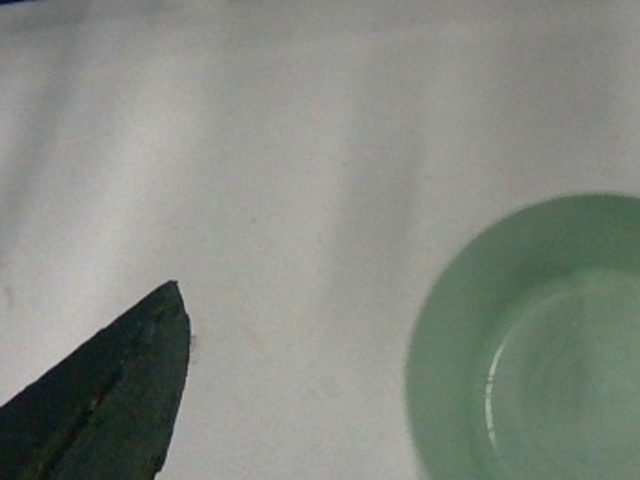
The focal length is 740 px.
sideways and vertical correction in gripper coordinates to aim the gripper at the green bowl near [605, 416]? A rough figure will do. Right: 5cm, down: 13cm
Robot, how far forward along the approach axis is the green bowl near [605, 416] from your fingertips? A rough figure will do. 9cm
